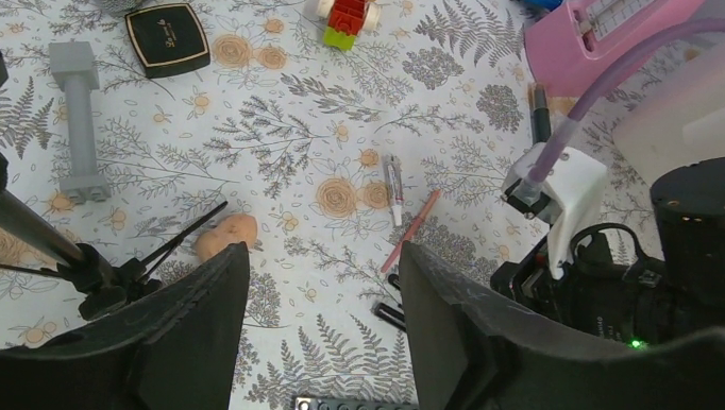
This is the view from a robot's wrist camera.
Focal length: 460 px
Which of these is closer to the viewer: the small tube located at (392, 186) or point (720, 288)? Point (720, 288).
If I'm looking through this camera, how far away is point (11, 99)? ~36.8 centimetres.
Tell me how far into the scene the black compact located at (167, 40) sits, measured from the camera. ~40.8 centimetres.
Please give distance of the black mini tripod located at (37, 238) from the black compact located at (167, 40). ~30.6 centimetres.
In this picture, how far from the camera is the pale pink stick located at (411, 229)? ~44.7 centimetres.
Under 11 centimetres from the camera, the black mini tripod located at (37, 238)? No.
